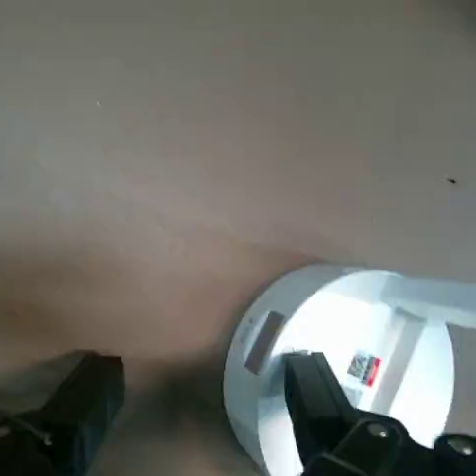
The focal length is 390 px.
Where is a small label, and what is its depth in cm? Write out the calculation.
Position in the image: (364, 368)
Opposite edges: (358, 381), (369, 354)
Size in the image = sqrt((369 - 358)^2 + (381 - 354)^2) = 29 px
Physical size ≈ 1.4 cm
Distance = focal length * physical size / size in the image = 390 * 1.4 / 29 = 18.8 cm
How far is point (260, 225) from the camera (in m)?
0.19
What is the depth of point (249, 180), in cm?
18.9
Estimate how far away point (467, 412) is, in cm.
25.9
